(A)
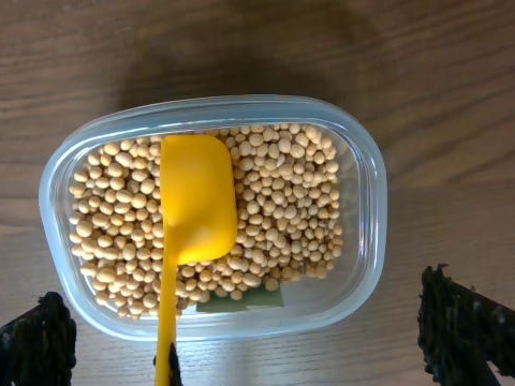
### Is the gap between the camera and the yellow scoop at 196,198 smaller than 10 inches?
yes

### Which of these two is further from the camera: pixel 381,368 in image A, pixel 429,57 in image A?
pixel 381,368 in image A

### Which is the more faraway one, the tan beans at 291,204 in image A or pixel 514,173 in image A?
pixel 514,173 in image A

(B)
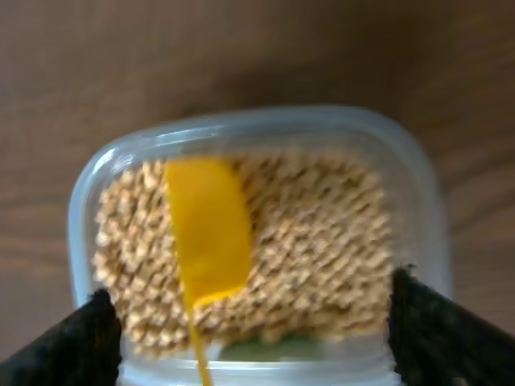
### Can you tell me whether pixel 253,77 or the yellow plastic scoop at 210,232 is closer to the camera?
the yellow plastic scoop at 210,232

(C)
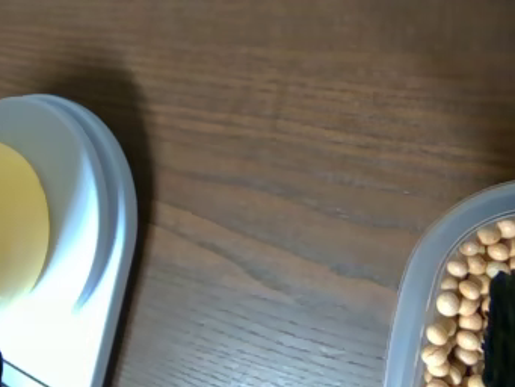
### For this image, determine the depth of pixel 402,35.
9.3 inches

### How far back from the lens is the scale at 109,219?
10.2 inches

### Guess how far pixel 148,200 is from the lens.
11.1 inches

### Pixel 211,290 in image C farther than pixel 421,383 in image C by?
4.1 inches

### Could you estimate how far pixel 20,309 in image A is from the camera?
10.0 inches

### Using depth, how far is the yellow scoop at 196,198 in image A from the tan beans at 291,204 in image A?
2.3 inches

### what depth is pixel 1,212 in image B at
9.8 inches

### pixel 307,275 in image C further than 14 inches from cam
no

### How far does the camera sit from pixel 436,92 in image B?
7.8 inches

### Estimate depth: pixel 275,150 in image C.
10.1 inches

